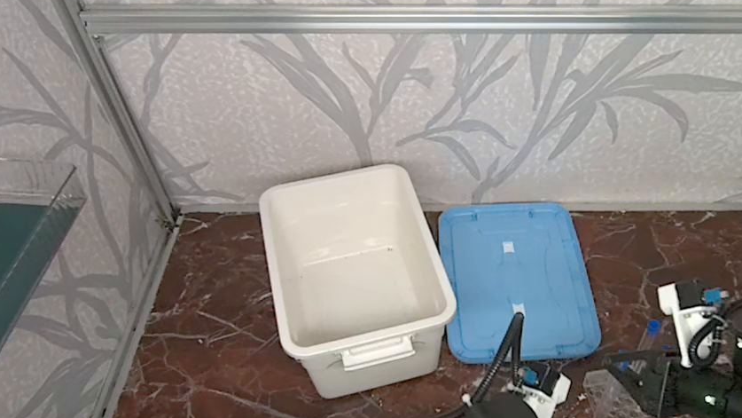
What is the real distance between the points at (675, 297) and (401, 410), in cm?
45.6
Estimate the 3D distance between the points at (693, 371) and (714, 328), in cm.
5.0
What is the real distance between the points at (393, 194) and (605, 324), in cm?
40.9
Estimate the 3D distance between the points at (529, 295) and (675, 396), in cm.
44.3
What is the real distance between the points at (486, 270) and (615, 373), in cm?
42.2
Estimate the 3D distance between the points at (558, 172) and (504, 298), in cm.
28.9
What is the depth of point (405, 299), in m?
1.098
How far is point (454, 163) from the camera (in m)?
1.207
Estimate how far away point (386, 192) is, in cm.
107.7
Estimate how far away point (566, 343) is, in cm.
104.9
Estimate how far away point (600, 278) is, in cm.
113.0
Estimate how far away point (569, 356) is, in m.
1.025
